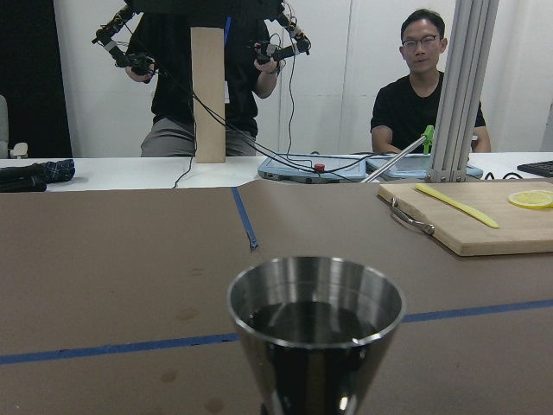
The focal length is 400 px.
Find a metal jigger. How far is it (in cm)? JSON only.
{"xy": [315, 319], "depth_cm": 13.4}
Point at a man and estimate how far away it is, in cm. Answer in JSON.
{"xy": [406, 104], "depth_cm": 185.3}
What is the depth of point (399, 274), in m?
0.422
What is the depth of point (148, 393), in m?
0.261
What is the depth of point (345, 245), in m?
0.484
